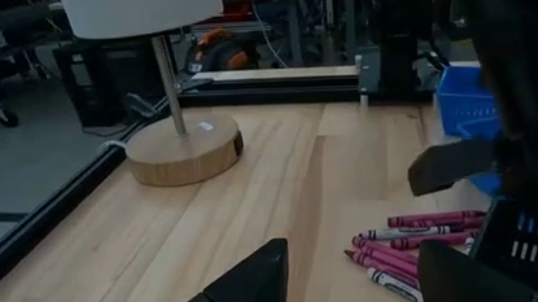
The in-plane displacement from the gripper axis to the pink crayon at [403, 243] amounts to 6.1cm right and 11.1cm down.
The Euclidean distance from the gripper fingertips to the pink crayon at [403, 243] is 25.7cm.
